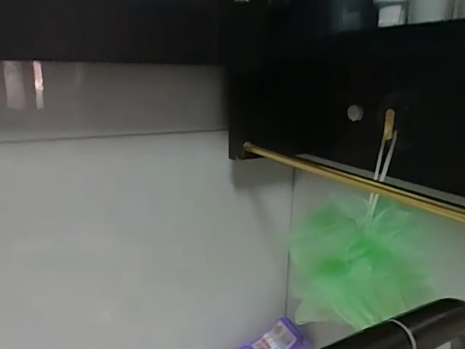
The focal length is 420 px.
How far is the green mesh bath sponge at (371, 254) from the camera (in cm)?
37.7
